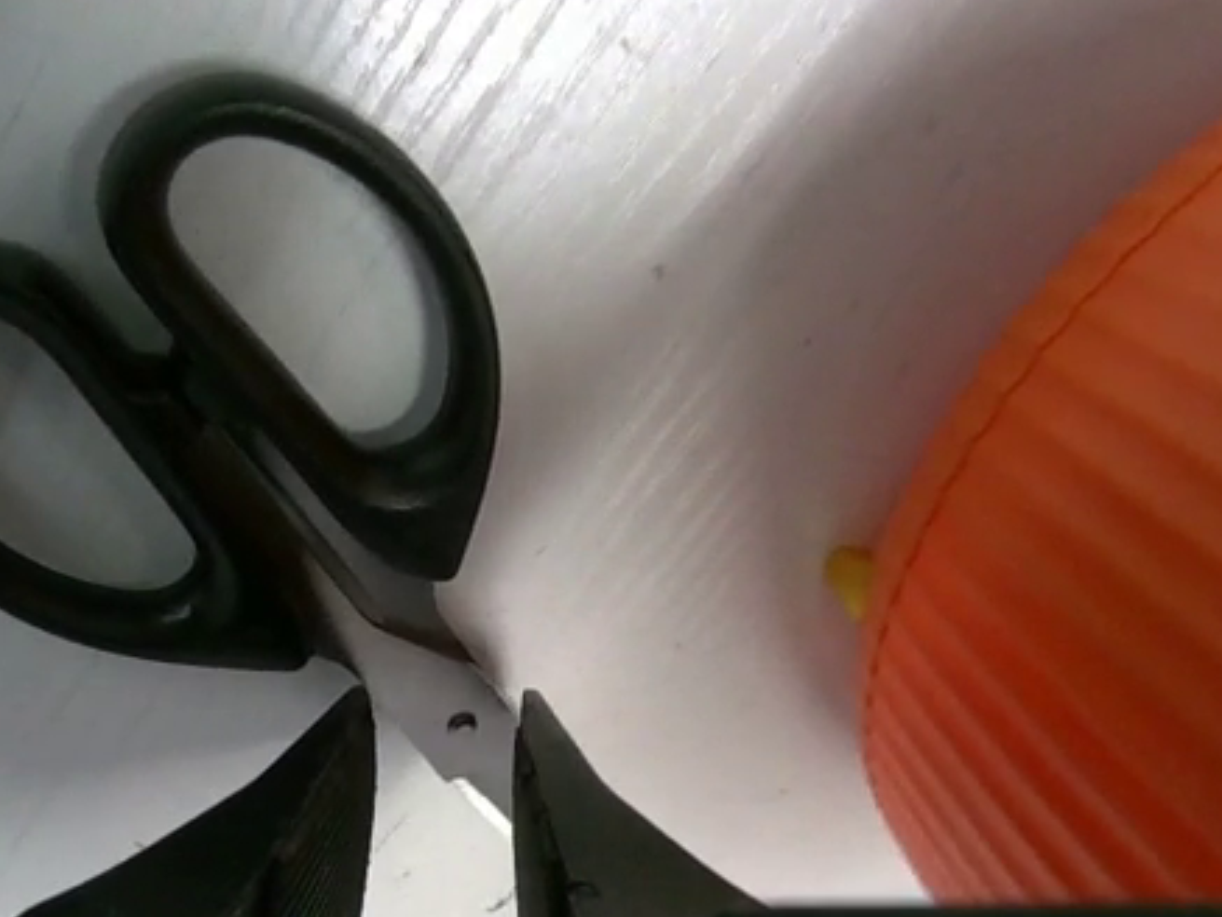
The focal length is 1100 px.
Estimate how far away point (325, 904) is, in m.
0.110
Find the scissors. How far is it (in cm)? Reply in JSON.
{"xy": [328, 538], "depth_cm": 13.0}
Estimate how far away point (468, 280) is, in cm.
11.6
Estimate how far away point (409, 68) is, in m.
0.106
